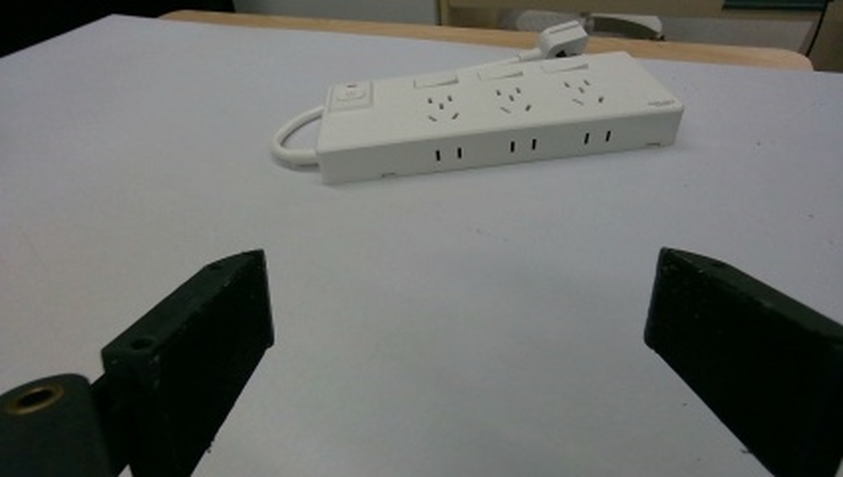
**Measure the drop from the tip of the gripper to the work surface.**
~7.0 cm.

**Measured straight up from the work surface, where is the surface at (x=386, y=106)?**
~2.5 cm.

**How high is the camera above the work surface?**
~15.3 cm.

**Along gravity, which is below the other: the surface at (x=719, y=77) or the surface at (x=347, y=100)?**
The surface at (x=719, y=77).

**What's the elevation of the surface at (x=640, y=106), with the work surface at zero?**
~2.4 cm.

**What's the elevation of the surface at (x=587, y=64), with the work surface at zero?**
~2.7 cm.

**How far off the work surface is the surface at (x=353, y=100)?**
~2.6 cm.

